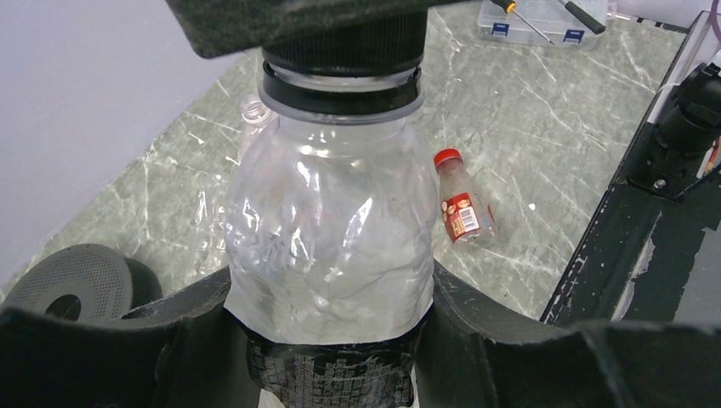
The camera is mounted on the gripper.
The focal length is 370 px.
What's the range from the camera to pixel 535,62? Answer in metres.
0.631 m
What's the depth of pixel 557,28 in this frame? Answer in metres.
0.608 m
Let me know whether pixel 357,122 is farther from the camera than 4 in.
No
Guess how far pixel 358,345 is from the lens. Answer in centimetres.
8.2 cm
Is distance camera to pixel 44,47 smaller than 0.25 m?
No
